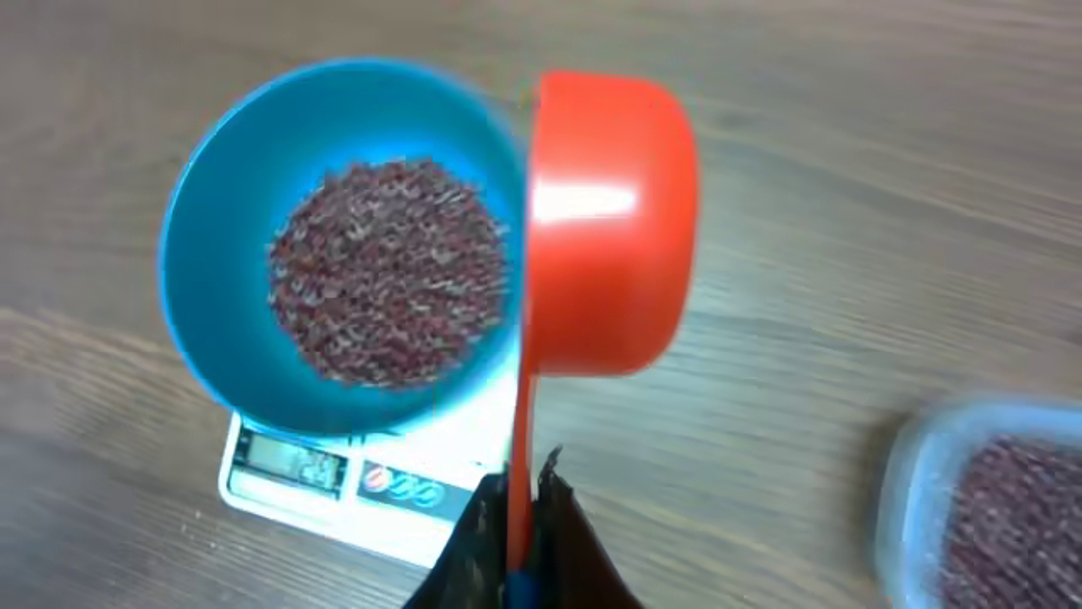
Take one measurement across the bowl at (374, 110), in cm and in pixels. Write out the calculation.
Actual span ≈ 16.4 cm
Edge pixels: (342, 60), (342, 435)
Apparent span = 435 - 60 = 375 px
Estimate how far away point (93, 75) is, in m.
0.371
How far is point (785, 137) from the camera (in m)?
0.330
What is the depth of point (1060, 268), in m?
0.307
